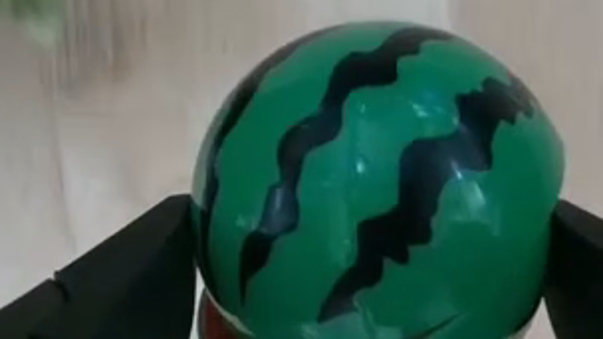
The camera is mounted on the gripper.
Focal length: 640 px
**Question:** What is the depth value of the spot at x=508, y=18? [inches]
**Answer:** 8.1 in

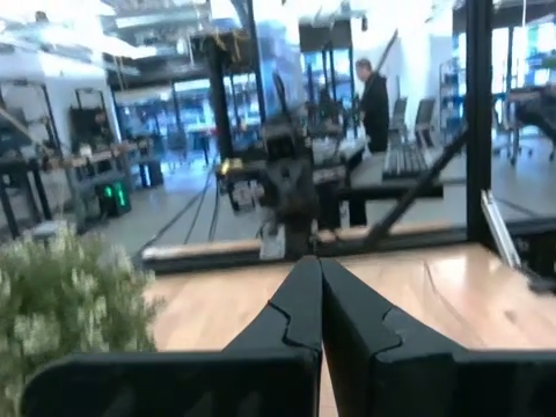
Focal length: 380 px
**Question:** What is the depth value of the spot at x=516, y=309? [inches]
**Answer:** 19.8 in

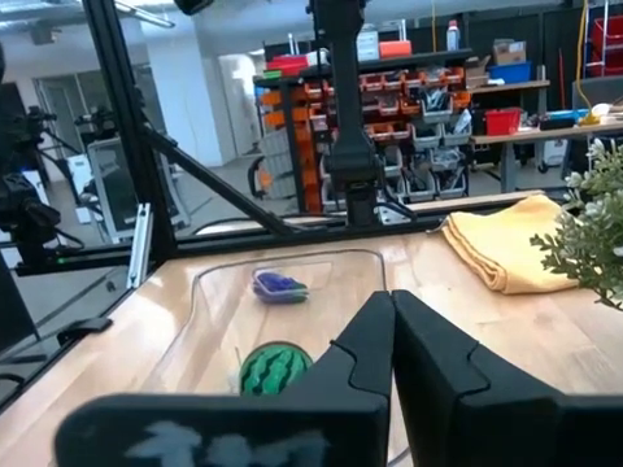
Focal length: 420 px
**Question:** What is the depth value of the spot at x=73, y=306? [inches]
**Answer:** 105.8 in

